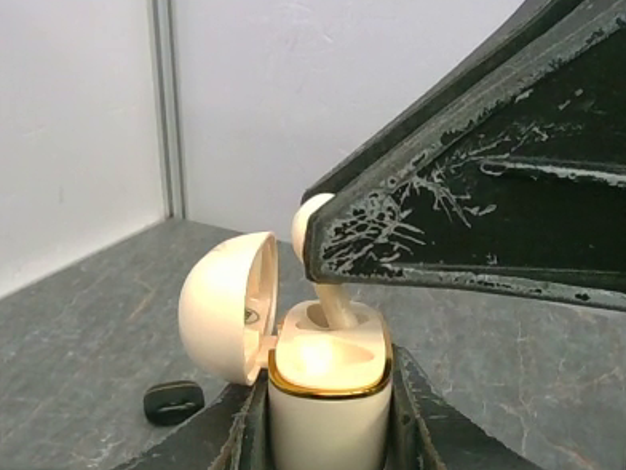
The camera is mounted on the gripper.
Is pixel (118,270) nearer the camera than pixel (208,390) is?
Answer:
No
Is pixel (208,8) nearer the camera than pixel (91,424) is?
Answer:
No
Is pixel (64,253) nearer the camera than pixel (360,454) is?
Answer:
No
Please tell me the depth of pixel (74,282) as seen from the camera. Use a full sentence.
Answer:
The camera sees pixel (74,282) at a depth of 80.6 centimeters.
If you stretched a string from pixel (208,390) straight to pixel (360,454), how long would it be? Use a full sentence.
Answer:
Pixel (208,390) and pixel (360,454) are 52.2 centimeters apart.
